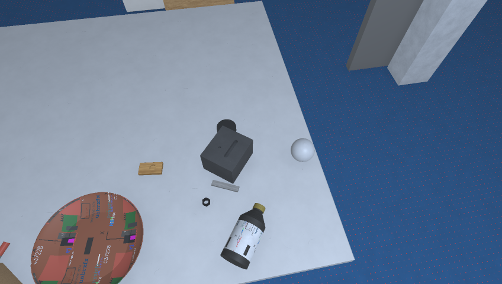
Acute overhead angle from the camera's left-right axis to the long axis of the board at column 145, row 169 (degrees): 3
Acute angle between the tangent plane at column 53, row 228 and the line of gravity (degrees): 58
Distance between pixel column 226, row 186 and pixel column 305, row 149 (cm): 23.6
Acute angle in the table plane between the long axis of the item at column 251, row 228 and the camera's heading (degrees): 24
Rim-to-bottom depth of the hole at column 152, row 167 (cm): 0.5
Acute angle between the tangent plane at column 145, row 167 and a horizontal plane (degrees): 0
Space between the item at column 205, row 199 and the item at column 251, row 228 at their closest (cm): 9.2
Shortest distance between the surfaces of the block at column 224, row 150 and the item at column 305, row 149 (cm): 10.7
